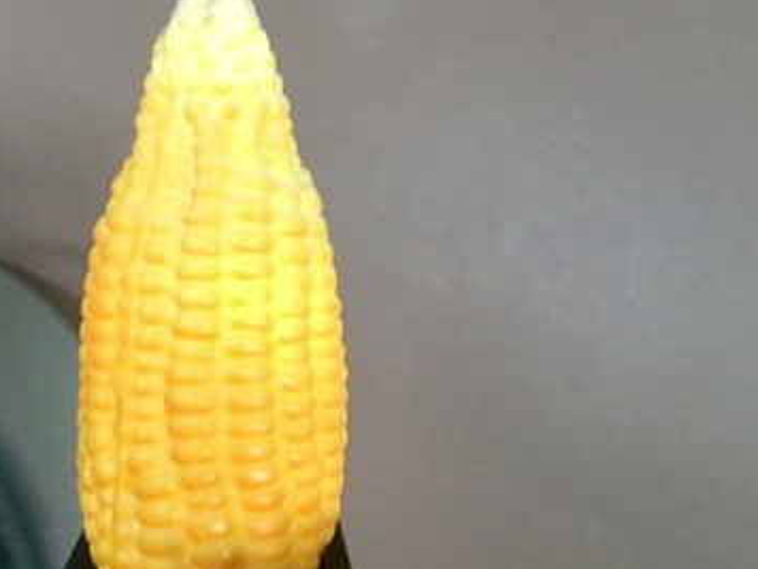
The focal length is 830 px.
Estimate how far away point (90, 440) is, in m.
0.134
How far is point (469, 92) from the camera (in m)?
0.358
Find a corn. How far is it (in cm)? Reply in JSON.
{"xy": [211, 418], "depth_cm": 12.8}
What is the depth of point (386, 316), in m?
0.365
